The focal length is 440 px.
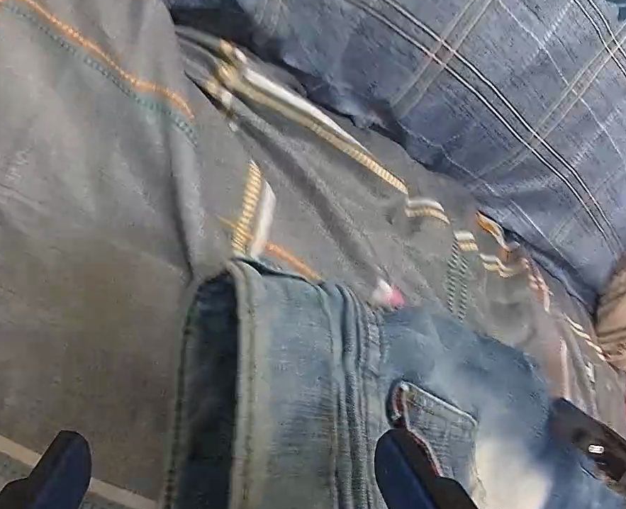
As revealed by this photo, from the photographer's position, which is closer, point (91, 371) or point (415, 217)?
point (91, 371)

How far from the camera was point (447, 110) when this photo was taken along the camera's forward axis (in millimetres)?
361

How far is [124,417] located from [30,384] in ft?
0.135

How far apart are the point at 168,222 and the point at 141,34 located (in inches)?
4.50

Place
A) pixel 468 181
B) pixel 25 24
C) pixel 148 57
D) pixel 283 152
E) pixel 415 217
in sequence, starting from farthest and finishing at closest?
pixel 468 181, pixel 415 217, pixel 283 152, pixel 148 57, pixel 25 24

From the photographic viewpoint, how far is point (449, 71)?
1.081 ft

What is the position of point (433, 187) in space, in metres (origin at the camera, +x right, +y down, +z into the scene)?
(0.112, -0.064, 0.395)

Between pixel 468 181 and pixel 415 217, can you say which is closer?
pixel 415 217

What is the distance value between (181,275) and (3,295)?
0.259ft

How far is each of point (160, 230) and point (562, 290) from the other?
543 mm

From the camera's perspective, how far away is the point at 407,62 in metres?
0.319

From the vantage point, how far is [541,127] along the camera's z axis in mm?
383

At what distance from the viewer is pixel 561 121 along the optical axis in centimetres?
38.0

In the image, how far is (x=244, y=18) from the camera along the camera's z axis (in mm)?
263

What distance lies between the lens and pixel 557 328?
47.2 centimetres

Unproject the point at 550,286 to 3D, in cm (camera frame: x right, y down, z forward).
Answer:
(30.8, 2.9, 50.6)

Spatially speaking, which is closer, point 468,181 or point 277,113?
point 277,113

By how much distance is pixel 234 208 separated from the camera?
238mm

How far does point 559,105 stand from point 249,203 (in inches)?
12.94

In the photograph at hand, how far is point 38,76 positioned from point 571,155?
47.6 centimetres

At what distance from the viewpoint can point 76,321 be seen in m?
0.158

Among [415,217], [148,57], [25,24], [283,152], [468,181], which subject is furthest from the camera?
[468,181]

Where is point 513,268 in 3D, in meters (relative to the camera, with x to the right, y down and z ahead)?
(0.221, 0.008, 0.447)
